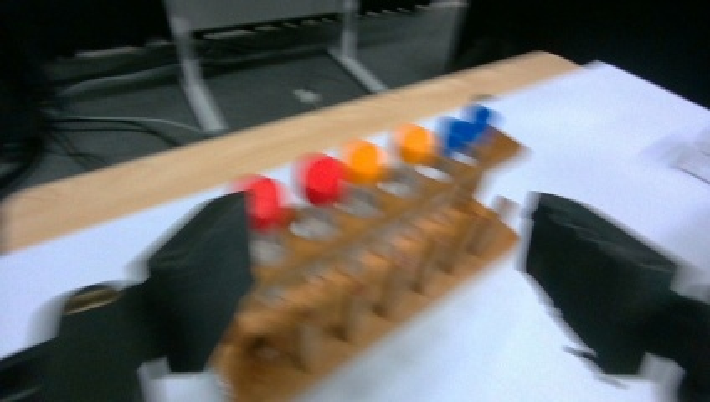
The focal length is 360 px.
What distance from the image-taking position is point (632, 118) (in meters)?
0.473

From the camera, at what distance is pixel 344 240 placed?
0.187 m

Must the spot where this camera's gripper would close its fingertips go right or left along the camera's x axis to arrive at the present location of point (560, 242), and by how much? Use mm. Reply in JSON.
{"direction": "right", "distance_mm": 33}

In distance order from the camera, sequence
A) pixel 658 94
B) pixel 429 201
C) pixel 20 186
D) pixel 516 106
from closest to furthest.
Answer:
1. pixel 429 201
2. pixel 516 106
3. pixel 658 94
4. pixel 20 186

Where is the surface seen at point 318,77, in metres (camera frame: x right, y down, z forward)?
(-0.164, -0.584, 1.722)

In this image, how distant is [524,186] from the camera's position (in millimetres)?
360

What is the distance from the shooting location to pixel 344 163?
173mm

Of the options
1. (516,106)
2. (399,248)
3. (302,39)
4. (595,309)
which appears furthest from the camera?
(302,39)

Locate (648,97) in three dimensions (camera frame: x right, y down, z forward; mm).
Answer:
(425, -148, 517)

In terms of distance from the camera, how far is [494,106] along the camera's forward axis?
466 mm

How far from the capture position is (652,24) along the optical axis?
3.122 ft

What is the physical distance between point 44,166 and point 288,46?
1.230 m

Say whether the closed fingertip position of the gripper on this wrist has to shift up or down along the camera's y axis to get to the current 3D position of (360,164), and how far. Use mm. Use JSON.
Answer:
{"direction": "up", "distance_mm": 23}

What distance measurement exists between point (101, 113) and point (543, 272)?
5.634 feet

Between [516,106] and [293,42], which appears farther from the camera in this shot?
[293,42]

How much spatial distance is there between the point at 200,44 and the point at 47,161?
91.8 centimetres

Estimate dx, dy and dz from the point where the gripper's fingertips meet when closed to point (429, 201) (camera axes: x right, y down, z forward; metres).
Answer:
(0.035, -0.006, 0.105)

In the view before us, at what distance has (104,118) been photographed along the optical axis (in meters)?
1.383

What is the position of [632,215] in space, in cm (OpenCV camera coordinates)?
(26.5, 1.4, 34.3)

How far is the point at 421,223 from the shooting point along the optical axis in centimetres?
29.4

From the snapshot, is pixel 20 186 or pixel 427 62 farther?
pixel 427 62

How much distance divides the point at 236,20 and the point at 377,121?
1.362m

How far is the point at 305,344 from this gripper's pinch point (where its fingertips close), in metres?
0.124

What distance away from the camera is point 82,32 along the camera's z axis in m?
1.634

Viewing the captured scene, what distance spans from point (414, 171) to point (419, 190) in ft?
0.066

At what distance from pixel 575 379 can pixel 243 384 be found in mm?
205
